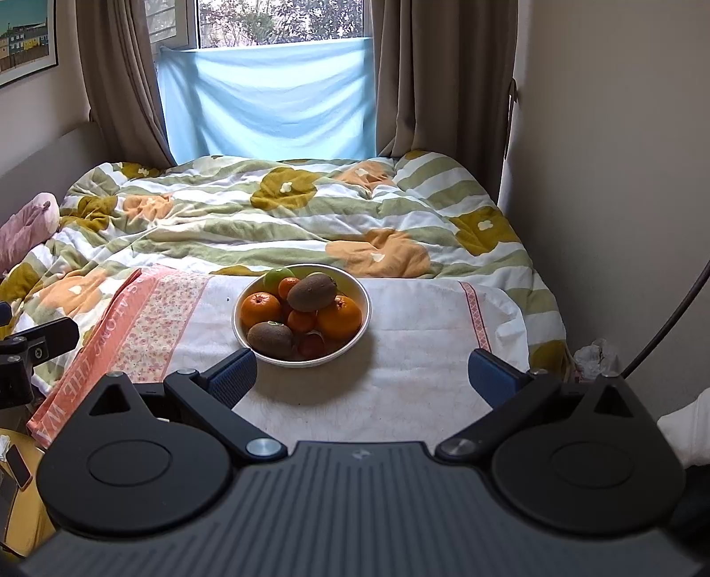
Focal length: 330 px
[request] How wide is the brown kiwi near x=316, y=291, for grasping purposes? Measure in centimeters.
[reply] 4 cm
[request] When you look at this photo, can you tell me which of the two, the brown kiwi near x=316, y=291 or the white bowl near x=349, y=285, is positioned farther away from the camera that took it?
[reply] the white bowl
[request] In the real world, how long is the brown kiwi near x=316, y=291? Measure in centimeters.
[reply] 6 cm
